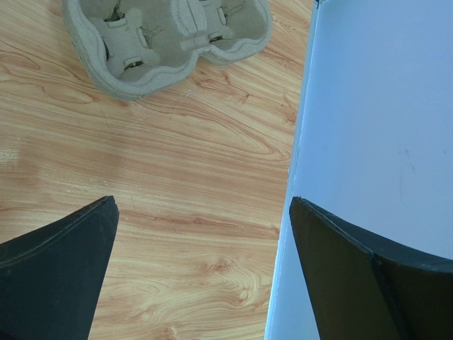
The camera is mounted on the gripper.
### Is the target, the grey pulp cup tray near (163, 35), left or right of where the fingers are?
left

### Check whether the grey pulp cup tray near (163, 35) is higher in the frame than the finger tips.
yes

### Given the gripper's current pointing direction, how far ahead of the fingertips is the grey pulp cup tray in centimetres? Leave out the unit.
20.1

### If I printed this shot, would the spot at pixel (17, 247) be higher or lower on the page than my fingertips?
lower

